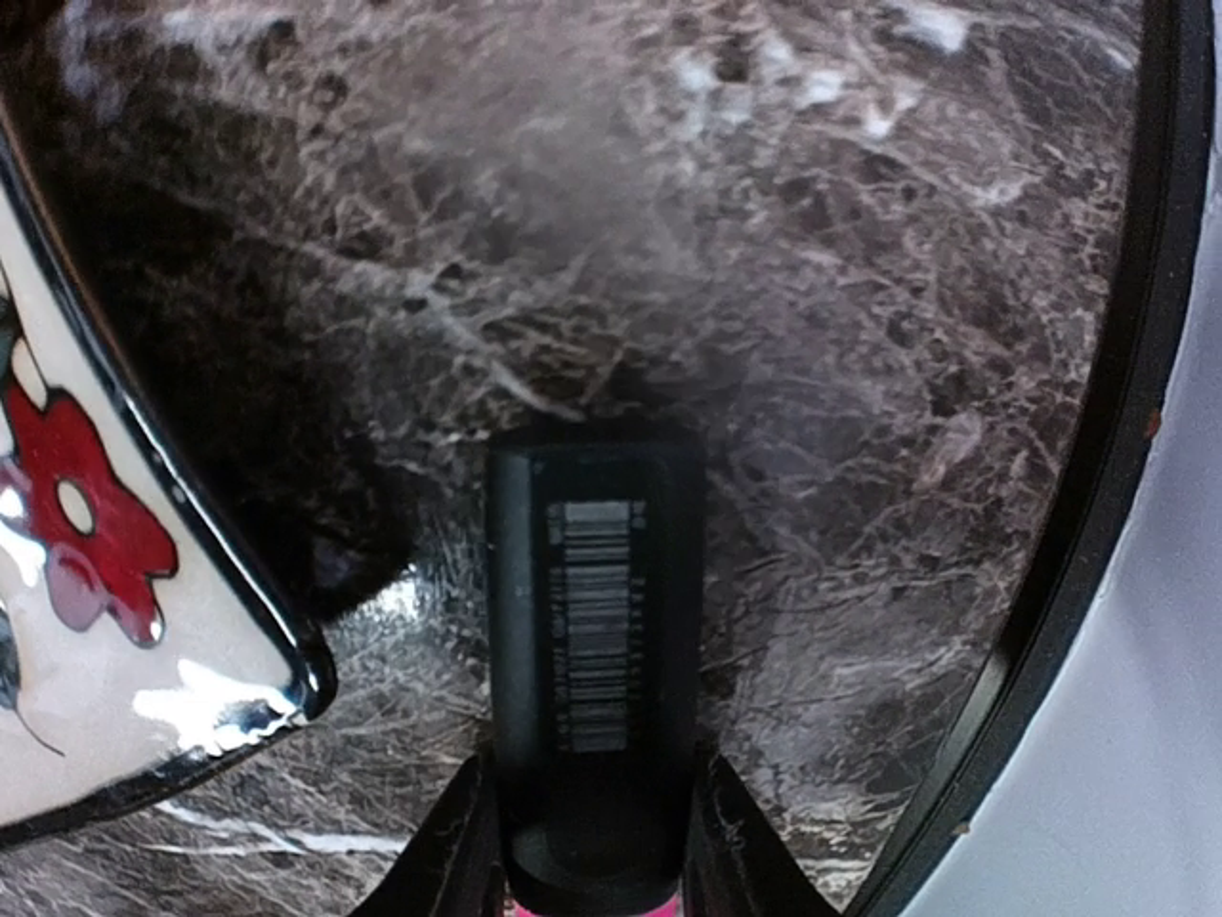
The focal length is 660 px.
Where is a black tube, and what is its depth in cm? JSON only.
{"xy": [587, 631], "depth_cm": 7.2}
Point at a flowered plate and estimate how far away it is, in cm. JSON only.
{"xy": [134, 725], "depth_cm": 7.4}
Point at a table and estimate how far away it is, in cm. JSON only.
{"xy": [802, 306], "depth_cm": 7.3}
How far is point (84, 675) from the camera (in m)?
0.074
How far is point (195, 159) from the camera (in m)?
0.066
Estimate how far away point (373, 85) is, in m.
0.065
